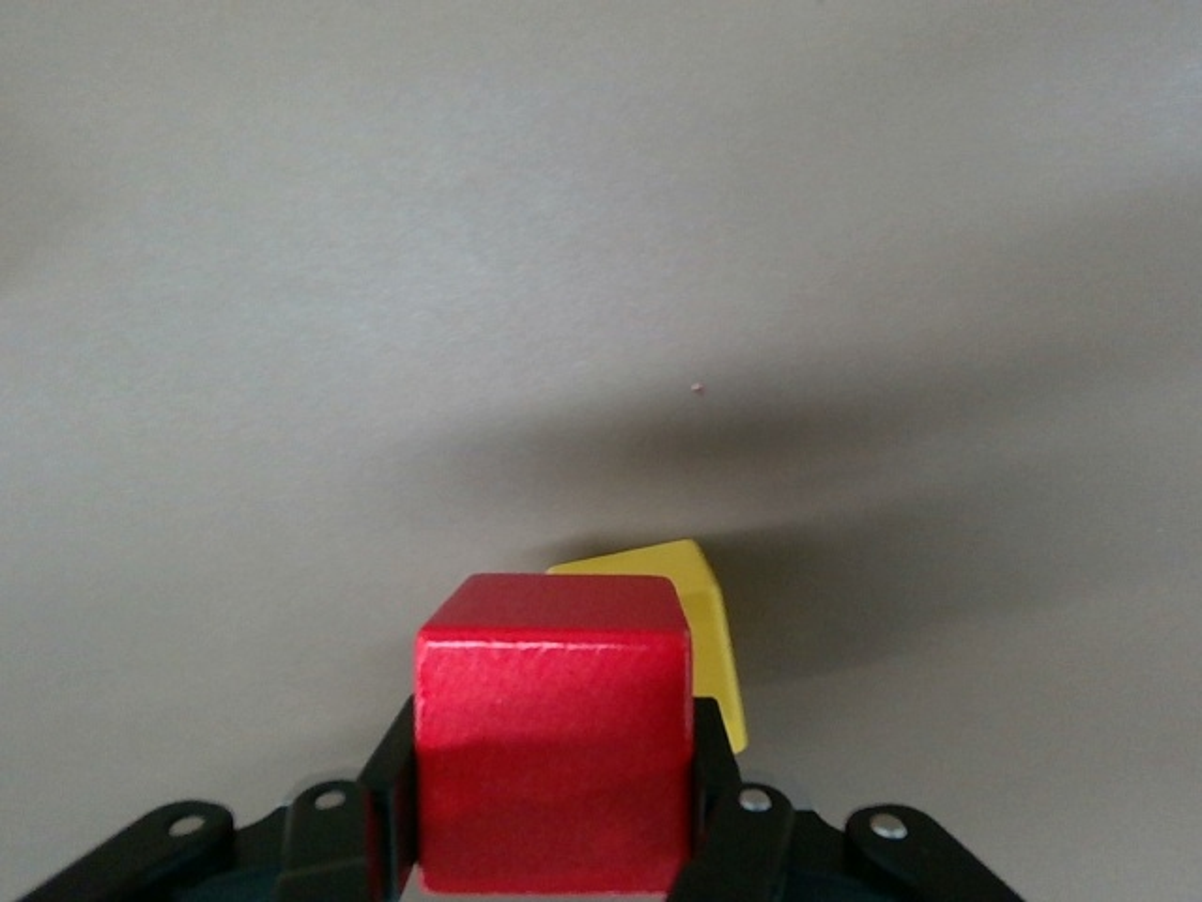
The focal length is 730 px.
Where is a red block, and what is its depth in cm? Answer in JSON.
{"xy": [553, 709], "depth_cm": 13.0}
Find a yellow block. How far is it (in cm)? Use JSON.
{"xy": [678, 562], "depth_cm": 22.6}
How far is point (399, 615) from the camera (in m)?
0.245
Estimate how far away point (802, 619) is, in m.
0.250
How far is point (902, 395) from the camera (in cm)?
23.8
